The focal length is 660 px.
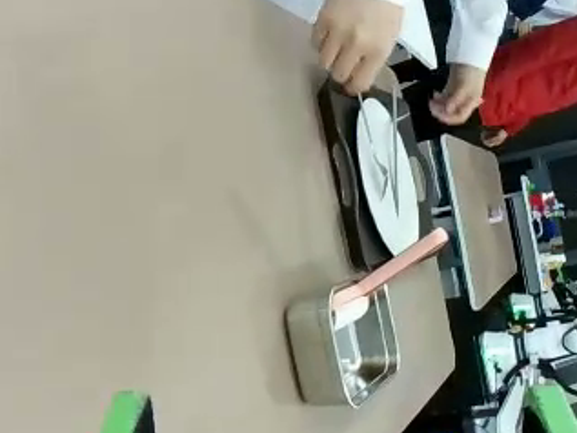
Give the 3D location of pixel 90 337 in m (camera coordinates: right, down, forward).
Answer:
(-0.130, 0.079, 0.416)

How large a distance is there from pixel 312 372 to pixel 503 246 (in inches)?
87.31

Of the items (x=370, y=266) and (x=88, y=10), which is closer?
(x=88, y=10)

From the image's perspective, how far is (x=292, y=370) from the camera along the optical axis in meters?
0.65

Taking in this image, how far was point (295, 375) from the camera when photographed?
655mm

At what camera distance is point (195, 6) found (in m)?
0.62

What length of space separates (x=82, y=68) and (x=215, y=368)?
261mm

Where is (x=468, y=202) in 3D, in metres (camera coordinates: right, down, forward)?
(0.618, -0.048, 2.214)

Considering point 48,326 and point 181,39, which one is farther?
point 181,39

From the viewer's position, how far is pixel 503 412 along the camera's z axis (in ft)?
7.05

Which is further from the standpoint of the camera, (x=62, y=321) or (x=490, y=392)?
(x=490, y=392)

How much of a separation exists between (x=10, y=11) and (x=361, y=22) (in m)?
0.39

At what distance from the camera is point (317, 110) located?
0.85m

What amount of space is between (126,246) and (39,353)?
0.12 m

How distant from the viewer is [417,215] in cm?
112.5

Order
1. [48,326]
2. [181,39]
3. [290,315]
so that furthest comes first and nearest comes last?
1. [290,315]
2. [181,39]
3. [48,326]

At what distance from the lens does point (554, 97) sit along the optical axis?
2.15 metres

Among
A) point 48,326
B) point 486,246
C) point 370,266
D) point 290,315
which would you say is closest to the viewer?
point 48,326

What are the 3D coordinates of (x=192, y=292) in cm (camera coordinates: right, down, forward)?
(-7.8, 6.1, 52.8)

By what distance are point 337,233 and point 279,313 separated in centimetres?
20.6

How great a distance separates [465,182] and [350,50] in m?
1.63

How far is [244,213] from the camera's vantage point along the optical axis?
63.3cm

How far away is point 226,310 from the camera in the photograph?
22.40 inches
